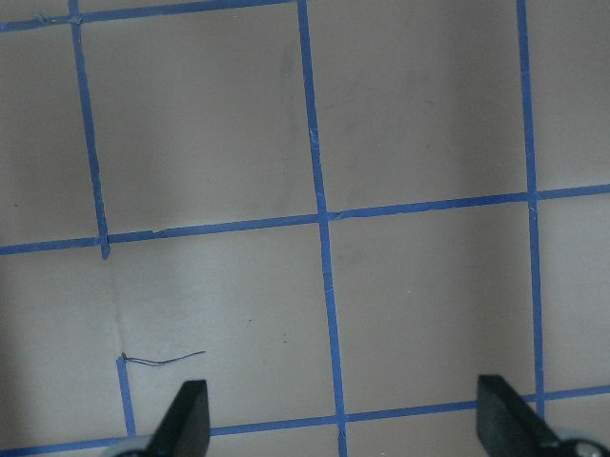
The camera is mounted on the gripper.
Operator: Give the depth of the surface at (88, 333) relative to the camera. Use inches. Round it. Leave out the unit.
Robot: 20
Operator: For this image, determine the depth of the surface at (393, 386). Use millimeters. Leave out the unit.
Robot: 522
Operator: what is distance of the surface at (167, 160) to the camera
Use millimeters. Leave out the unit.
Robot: 488
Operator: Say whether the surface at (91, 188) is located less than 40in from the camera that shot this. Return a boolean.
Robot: True
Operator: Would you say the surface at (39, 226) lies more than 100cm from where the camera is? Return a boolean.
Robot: False
